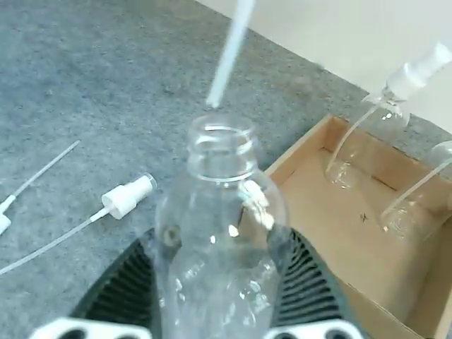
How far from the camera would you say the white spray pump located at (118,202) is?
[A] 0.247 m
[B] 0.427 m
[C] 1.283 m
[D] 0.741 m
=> [A]
